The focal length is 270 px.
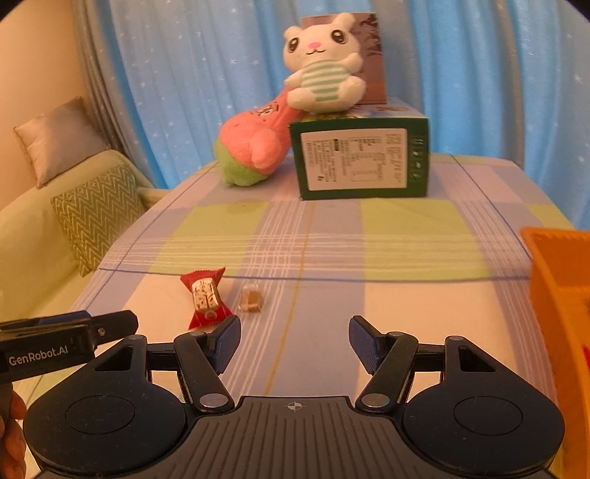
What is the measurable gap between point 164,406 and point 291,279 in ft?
0.831

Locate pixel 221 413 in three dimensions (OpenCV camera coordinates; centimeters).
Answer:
(-1.6, 3.6, 5.3)

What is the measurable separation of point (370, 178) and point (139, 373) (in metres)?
0.394

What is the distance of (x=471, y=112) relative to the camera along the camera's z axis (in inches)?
20.90

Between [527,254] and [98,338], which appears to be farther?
[527,254]

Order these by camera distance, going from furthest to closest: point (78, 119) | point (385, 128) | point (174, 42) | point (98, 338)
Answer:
point (78, 119) > point (174, 42) > point (385, 128) > point (98, 338)

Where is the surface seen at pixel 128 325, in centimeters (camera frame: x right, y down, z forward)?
(-11.5, 4.9, 16.3)

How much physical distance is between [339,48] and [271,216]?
28.2 centimetres

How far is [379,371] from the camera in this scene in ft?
0.228

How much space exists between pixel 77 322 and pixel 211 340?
0.095 m

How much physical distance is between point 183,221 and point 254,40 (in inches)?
23.20

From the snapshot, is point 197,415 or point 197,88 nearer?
point 197,415

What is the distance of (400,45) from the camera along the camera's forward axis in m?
0.438

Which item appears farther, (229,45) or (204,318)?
(229,45)

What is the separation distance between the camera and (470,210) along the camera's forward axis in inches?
13.73

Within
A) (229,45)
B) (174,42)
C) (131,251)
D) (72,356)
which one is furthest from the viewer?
(174,42)

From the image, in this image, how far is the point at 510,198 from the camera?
1.178ft

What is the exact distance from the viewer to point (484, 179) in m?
0.418

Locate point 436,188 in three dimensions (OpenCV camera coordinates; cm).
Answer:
(23.7, -11.0, 41.1)

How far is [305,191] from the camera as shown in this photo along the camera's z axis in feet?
1.403

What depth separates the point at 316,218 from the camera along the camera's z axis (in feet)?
1.281

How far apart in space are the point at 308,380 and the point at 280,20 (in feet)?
2.791

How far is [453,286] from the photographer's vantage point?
25.4 centimetres
